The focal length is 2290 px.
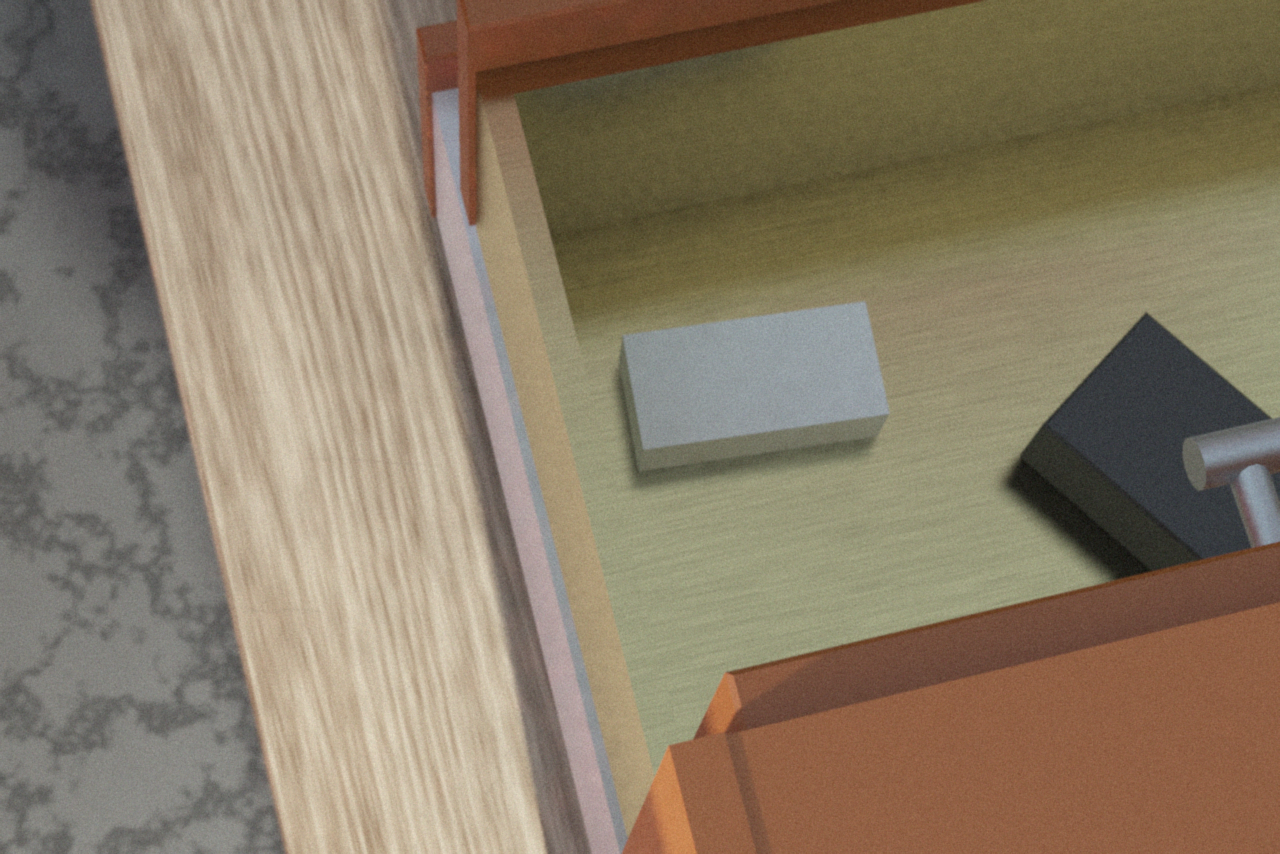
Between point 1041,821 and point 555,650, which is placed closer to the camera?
point 1041,821

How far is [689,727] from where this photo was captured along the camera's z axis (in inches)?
24.77

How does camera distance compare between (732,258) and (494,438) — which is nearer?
(732,258)

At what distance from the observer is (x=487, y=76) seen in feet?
1.903

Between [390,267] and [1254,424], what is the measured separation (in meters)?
0.425

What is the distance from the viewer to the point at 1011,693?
36.7cm

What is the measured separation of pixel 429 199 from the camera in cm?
80.8

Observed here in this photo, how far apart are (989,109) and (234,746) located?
1.108 m

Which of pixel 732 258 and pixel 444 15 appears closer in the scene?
pixel 732 258

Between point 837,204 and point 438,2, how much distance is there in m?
0.239

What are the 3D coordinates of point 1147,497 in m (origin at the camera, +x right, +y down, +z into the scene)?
(0.139, 0.019, 0.627)

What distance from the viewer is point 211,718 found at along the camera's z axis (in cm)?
165.6

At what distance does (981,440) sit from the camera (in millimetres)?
661

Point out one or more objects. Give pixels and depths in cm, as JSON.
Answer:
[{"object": "block", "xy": [1140, 449], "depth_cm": 63.2}]

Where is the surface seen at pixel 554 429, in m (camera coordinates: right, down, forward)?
(-0.022, 0.001, 0.579)

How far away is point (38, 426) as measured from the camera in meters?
1.716

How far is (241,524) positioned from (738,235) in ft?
0.721

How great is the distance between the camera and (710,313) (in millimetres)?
668
